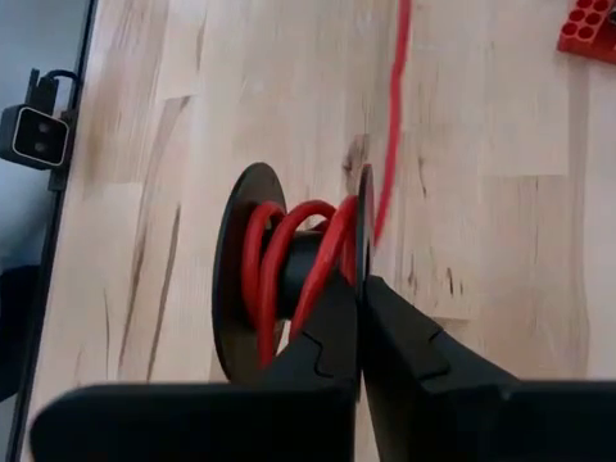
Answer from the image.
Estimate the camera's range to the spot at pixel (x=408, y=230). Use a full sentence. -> The distance between the camera and the spot at pixel (x=408, y=230) comes out to 9.9 inches.
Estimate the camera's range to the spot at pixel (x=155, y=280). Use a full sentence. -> The distance between the camera and the spot at pixel (x=155, y=280) comes out to 12.9 inches.
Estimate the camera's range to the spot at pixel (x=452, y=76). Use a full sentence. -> The distance between the camera and the spot at pixel (x=452, y=76) comes out to 10.1 inches.
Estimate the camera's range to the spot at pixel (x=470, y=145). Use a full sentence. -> The distance between the camera and the spot at pixel (x=470, y=145) comes out to 9.7 inches.
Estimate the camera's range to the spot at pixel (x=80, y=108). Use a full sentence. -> The distance between the camera and the spot at pixel (x=80, y=108) comes out to 15.7 inches.
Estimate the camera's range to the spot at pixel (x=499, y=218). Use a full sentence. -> The distance between the camera and the spot at pixel (x=499, y=218) comes out to 9.2 inches.
